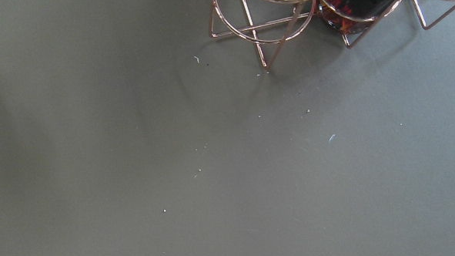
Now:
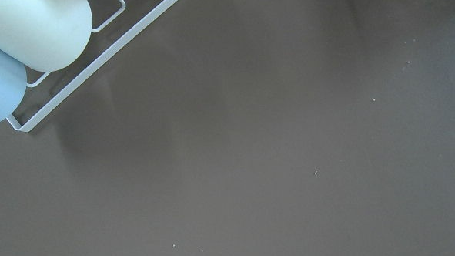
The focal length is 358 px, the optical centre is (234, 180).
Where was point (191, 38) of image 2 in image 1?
out of view
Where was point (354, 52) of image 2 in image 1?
[142, 159]
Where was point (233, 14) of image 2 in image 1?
[3, 115]
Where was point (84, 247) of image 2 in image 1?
out of view
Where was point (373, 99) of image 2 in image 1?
[164, 210]
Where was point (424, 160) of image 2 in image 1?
out of view
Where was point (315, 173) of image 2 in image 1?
out of view
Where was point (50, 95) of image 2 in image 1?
out of view
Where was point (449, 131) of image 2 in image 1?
[244, 242]
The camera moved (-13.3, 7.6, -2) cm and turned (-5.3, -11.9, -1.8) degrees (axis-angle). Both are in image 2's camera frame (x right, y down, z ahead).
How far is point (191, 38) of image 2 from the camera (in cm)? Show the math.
Match in image 1: out of view, so can't triangulate
Depth ≈ 37.0 cm
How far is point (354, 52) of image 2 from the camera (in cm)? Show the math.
Match in image 1: (142, 159)
Lens distortion: small
Corrected for the turn = (142, 159) rotated by (5.3, 11.9, 1.8) degrees = (219, 125)
Shift in x = 219 - 354 = -135 px
Pixels from centre = 219 - 234 = -15 px
Depth = (focal length * move right - pixels from centre * move ahead) / shift = (358 * (-13.3) - (-15) * (-2)) / (-135) = (-4761.4 - 30) / (-135) = -4791.4 / (-135) = 35.5 cm
